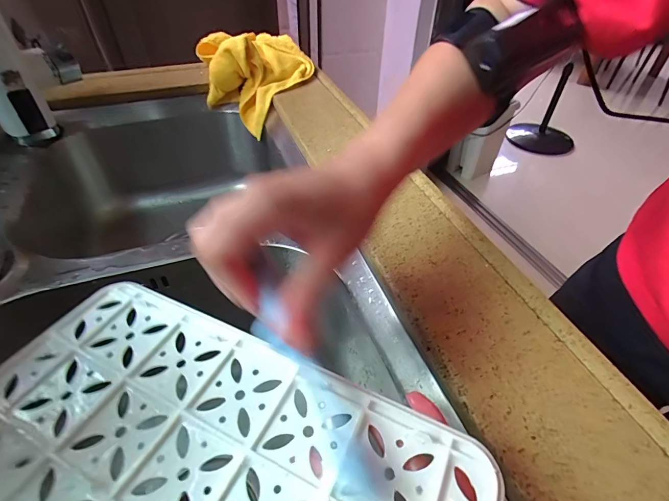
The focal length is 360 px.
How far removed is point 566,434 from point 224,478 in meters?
0.179

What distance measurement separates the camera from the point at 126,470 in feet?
0.515

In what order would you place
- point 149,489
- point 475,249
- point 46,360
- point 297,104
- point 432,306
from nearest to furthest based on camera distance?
point 149,489 < point 46,360 < point 432,306 < point 475,249 < point 297,104

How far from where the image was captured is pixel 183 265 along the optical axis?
34.7cm

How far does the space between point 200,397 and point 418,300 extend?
0.156 m

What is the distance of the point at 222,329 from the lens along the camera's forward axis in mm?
207

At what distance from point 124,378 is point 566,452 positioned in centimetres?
23.5

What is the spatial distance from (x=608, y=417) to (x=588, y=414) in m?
0.010

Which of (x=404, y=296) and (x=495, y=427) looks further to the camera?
(x=404, y=296)

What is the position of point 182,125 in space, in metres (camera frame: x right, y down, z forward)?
(-0.235, -0.193, 0.563)

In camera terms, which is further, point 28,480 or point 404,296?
point 404,296

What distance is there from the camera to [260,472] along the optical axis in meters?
0.156

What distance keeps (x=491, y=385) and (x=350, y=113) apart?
0.389 metres

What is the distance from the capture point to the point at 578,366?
0.229m

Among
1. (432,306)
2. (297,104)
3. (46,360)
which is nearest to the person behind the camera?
(46,360)

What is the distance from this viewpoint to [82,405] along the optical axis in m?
0.180

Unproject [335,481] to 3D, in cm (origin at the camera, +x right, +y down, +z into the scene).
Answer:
(0.1, 9.6, 15.1)

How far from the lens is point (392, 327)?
0.271m

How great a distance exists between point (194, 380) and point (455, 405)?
5.92 inches

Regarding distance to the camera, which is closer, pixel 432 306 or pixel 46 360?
pixel 46 360

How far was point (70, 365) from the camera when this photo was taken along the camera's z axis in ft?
0.640

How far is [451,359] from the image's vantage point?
0.754 feet

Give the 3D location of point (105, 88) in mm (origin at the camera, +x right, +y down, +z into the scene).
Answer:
(-337, -240, 536)
